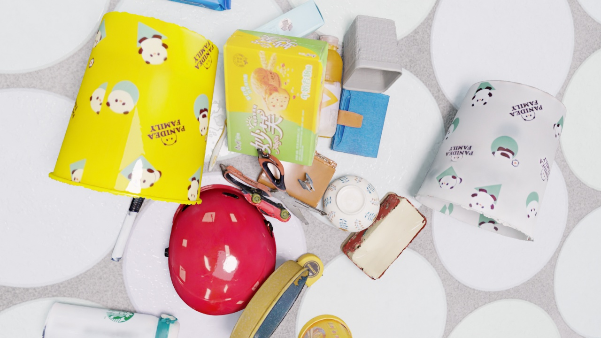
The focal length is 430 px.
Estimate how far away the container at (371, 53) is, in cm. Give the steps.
Edge pixels: (372, 16), (372, 92)
Actual size ≈ 14.3 cm
Size in the image = 92 − 16 = 76 px
Depth = focal length × actual size / size in the image = 430 × 14.3 / 76 = 80.9 cm
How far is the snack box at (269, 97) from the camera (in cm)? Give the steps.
Edge pixels: (280, 35), (280, 160)
Actual size ≈ 21.2 cm
Size in the image = 160 − 35 = 125 px
Depth = focal length × actual size / size in the image = 430 × 21.2 / 125 = 72.9 cm
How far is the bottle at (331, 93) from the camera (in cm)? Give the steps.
Edge pixels: (330, 35), (329, 137)
Actual size ≈ 19.4 cm
Size in the image = √((330 − 329)² + (137 − 35)²) = 102 px
Depth = focal length × actual size / size in the image = 430 × 19.4 / 102 = 81.8 cm
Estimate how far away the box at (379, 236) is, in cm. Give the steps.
Edge pixels: (411, 203), (356, 265)
Actual size ≈ 16.9 cm
Size in the image = √((411 − 356)² + (265 − 203)²) = 83 px
Depth = focal length × actual size / size in the image = 430 × 16.9 / 83 = 87.6 cm
